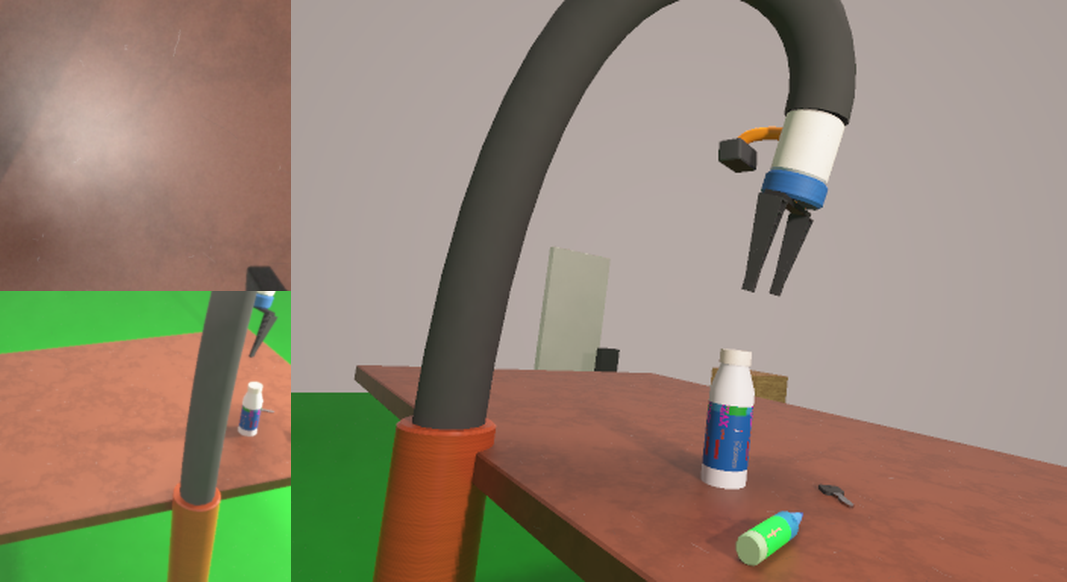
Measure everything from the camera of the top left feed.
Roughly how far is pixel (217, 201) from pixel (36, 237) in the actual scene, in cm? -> About 10.5 cm
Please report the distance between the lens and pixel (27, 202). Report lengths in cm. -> About 31.7 cm
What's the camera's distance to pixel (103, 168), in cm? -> About 32.4 cm
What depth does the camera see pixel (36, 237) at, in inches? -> About 12.5 in
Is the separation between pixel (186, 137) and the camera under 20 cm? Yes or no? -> No
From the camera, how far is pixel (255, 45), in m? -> About 0.338 m
